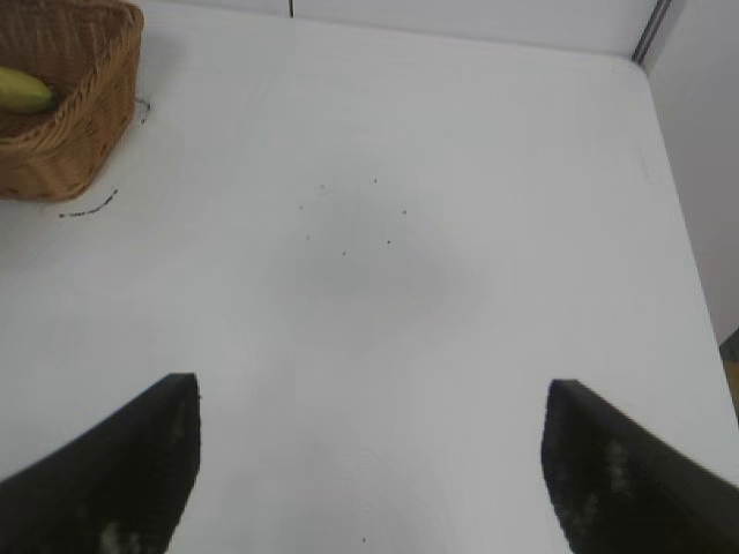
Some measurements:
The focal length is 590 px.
1. For the spot at column 597, row 277 and the spot at column 94, row 453, whose distance to the camera is larger?
1) the spot at column 597, row 277
2) the spot at column 94, row 453
1)
2. Tell me the distance between the camera and the spot at column 275, row 278.
1) 47.6 centimetres
2) 175.8 centimetres
3) 91.4 centimetres
1)
3. Find the distance between the spot at column 244, row 241 and the camera.
1) 50.6 centimetres
2) 25.5 centimetres
1)
4. What's the camera's distance to the spot at column 238, row 398?
1) 113.5 centimetres
2) 39.4 centimetres
3) 192.4 centimetres
4) 66.9 centimetres
2)
